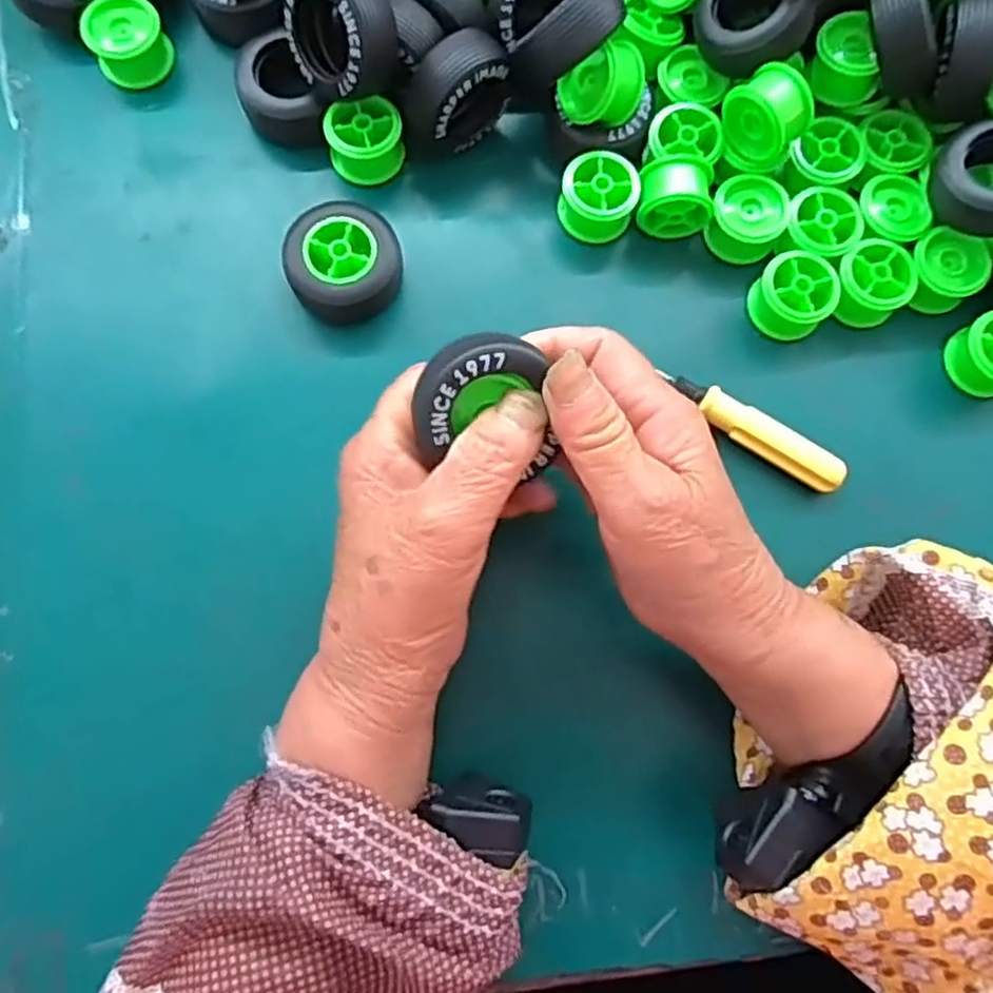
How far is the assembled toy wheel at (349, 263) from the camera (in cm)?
32.6
